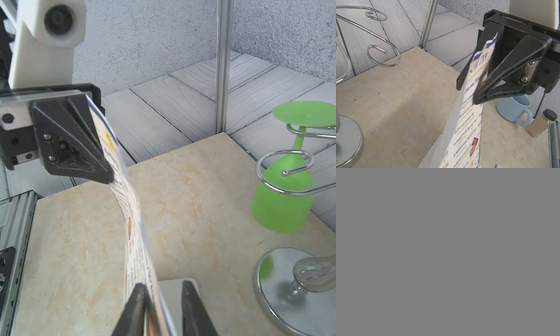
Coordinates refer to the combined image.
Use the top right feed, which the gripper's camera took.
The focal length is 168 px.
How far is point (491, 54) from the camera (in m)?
0.167
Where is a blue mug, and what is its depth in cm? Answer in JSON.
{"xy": [514, 108], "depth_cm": 62.5}
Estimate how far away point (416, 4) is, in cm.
73.0
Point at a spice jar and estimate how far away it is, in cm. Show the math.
Position in the image: (541, 122)
Endpoints: (530, 134), (553, 111)
Size in pixels = √((553 - 530)² + (134 - 111)²) = 33 px
Actual size ≈ 11.1 cm
Distance from the camera = focal length × actual size / size in pixels = 168 × 11.1 / 33 = 56.5 cm
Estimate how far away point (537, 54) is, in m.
0.155
